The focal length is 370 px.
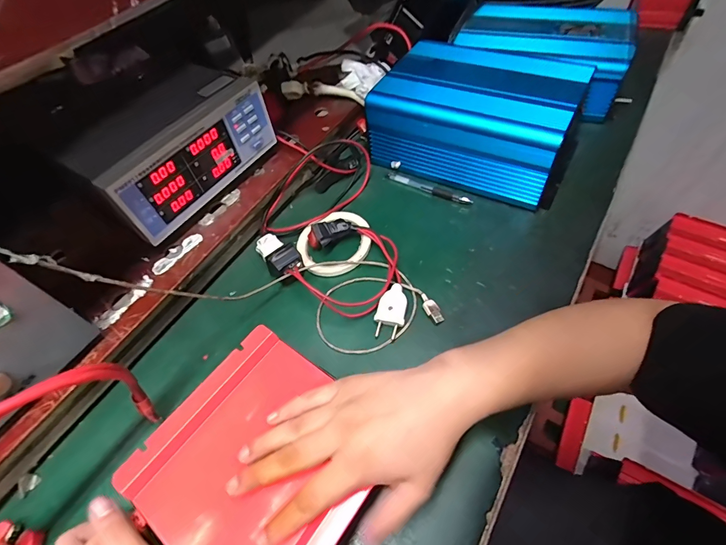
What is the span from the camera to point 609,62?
499mm

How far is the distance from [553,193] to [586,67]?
15.8cm

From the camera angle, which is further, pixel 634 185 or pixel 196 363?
pixel 634 185

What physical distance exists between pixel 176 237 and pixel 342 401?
294mm

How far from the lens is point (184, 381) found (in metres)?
0.398

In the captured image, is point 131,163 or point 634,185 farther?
point 634,185

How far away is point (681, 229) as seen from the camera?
0.848 meters

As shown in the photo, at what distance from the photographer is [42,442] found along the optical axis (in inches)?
14.37

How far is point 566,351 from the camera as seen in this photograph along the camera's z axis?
12.62 inches

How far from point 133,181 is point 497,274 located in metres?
0.408

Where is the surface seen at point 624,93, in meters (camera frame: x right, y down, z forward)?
(0.373, -0.254, 0.531)

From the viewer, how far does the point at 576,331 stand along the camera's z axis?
333mm

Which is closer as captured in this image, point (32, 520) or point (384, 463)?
point (384, 463)

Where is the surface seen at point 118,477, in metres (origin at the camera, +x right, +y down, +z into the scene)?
(-0.191, 0.161, 0.291)

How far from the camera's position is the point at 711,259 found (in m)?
0.788

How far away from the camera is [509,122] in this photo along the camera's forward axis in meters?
0.438

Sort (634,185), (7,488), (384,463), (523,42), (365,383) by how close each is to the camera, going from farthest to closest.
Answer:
(634,185), (523,42), (7,488), (365,383), (384,463)

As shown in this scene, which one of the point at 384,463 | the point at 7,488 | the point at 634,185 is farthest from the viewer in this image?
the point at 634,185

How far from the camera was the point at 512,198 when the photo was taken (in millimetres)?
490

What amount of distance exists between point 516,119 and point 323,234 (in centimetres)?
26.6

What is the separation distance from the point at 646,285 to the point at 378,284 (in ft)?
2.275

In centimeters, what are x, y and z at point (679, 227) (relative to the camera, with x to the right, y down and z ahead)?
(72.4, -10.4, 85.4)

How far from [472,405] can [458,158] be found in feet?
1.091
